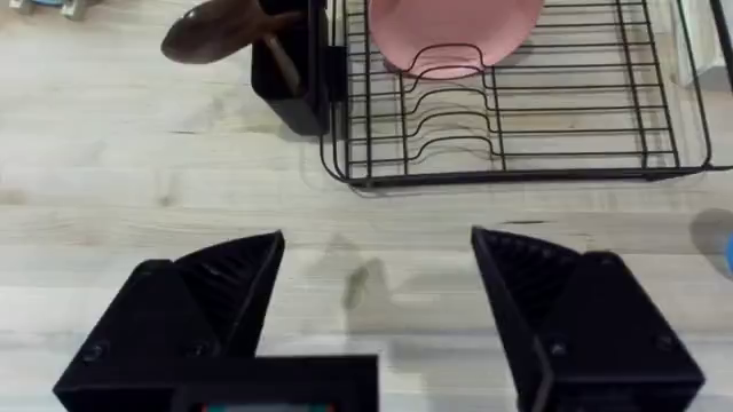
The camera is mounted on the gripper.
point (261, 119) z-depth = 0.500 metres
line length point (261, 119) to the rack at (517, 115) = 0.303 metres
the rack at (517, 115) camera distance = 0.496 metres
